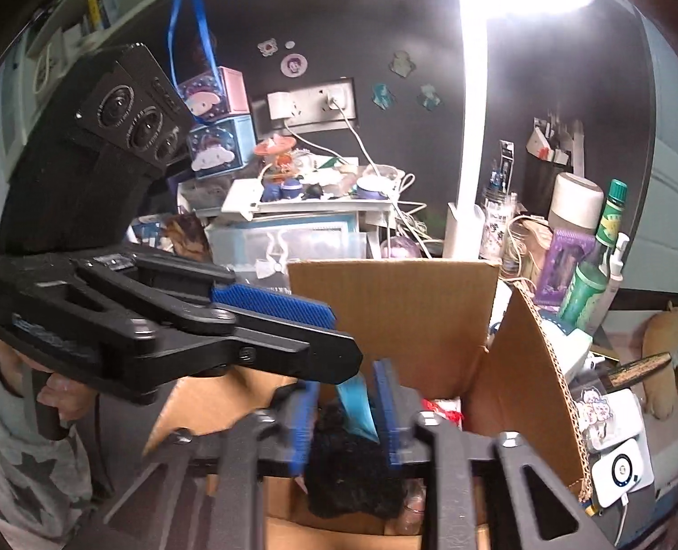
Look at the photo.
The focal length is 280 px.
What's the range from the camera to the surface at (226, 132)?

Roughly 14.0 inches.

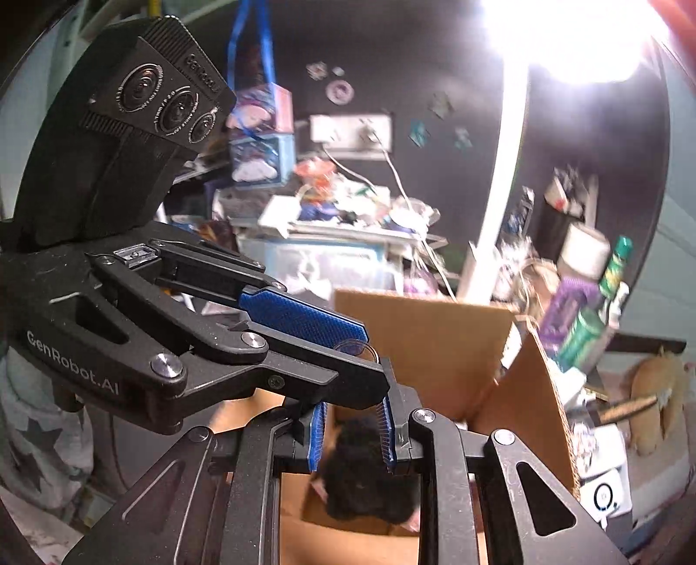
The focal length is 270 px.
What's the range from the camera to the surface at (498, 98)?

Roughly 12.9 inches.

